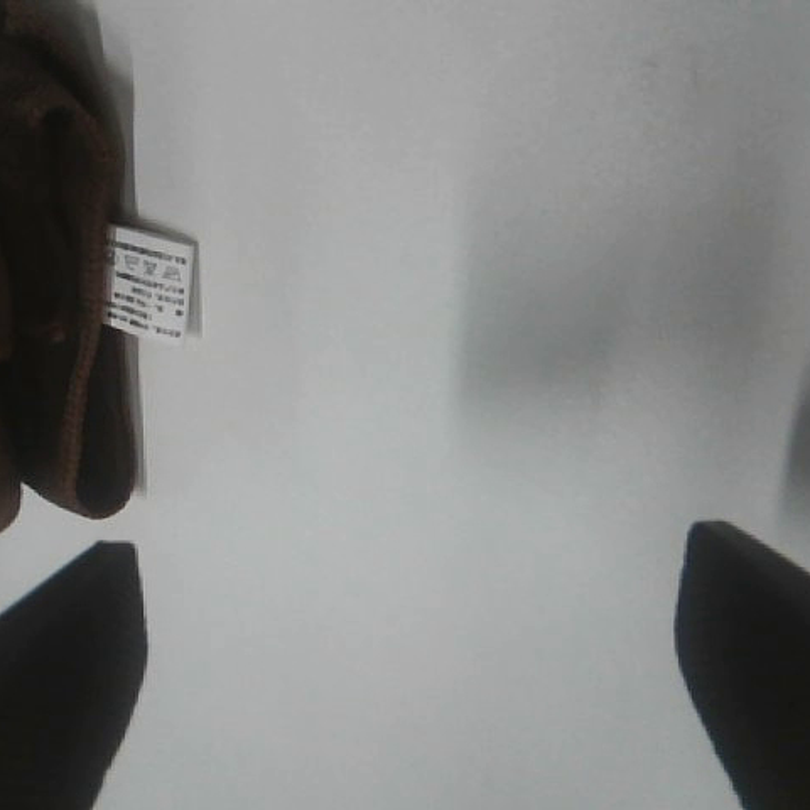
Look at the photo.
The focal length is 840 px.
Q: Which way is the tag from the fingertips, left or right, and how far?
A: 5.8 cm to the left
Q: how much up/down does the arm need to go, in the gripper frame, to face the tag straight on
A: 2.1 cm up
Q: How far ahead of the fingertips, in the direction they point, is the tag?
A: 9.7 cm
